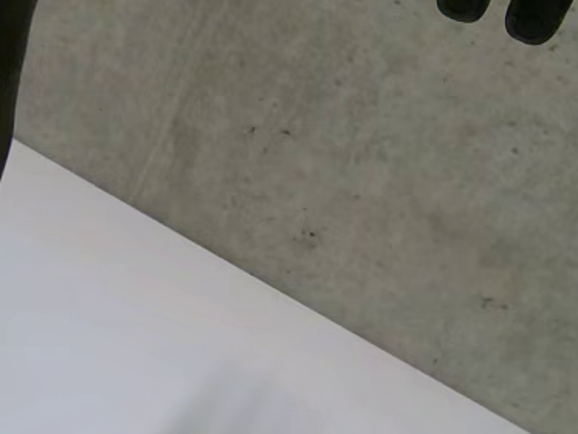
Q1. what is distance of the surface at (309, 186) to the camera
(Unit: meters) Just the number.
A1. 0.677

Q2. How far off is the surface at (555, 186) from whoever took this picture, in meters? Just the number.
A2. 0.617

Q3. the depth at the surface at (526, 199), in meters? Just the number.
A3. 0.626

Q4. How far off is the surface at (323, 334) from whoever took this picture, in meters? Just the number.
A4. 0.661

Q5. Where along the depth axis is the surface at (341, 234), counting from the camera, in meters? Just the number.
A5. 0.681

